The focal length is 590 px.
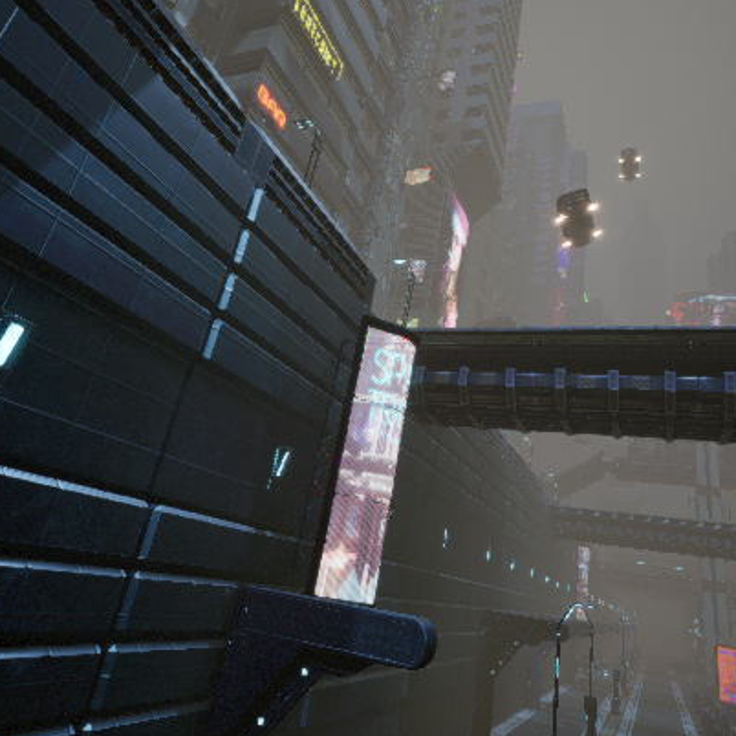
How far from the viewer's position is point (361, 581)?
14822 millimetres

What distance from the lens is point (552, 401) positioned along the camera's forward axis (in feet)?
50.9

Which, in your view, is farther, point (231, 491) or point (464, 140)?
point (464, 140)

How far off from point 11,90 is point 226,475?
22.3 feet

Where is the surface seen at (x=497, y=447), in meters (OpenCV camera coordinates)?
(6.83, 4.05, 30.57)

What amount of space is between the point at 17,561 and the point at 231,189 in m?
6.47

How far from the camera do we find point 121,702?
898 centimetres

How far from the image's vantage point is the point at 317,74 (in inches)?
1239

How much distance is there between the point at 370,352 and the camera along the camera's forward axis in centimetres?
1575

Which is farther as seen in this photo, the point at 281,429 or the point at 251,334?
the point at 281,429

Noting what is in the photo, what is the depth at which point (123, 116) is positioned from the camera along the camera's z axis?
841 cm

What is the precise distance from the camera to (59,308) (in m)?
7.98

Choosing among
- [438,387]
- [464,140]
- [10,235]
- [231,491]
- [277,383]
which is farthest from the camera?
[464,140]

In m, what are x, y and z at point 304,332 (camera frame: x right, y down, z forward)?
(-1.36, -0.85, 13.23)

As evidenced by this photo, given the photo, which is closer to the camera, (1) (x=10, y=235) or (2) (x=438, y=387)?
(1) (x=10, y=235)

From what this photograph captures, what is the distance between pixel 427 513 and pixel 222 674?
10.8 metres

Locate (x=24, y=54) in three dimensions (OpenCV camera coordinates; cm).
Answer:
(-412, -382, 711)

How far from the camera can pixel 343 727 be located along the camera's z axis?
50.5 ft

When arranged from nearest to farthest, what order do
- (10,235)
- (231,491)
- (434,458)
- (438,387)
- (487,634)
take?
(10,235) < (231,491) < (438,387) < (434,458) < (487,634)

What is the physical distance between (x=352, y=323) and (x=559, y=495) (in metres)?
60.9

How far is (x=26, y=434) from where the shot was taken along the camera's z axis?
771cm

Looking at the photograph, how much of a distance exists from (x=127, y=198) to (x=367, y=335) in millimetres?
7970

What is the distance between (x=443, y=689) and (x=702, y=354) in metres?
15.6
